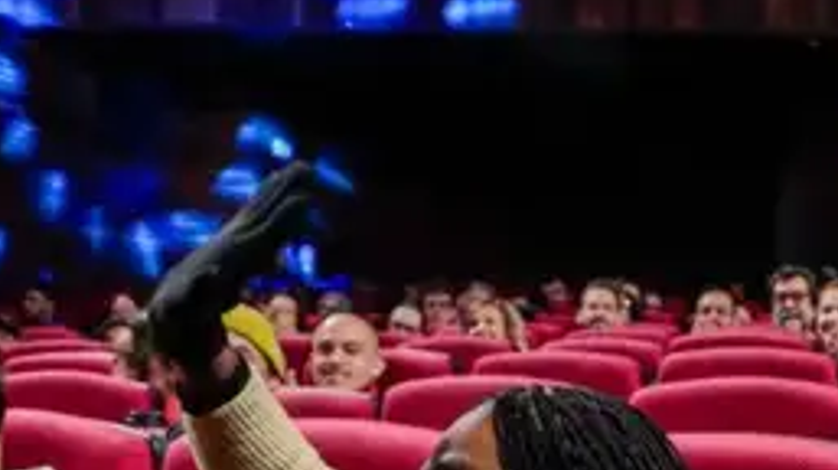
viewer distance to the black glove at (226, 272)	257.9 cm
